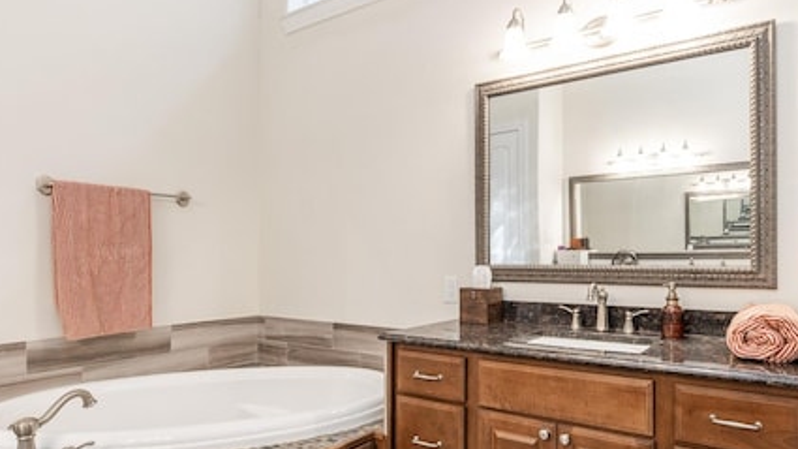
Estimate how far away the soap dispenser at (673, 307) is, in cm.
196.0
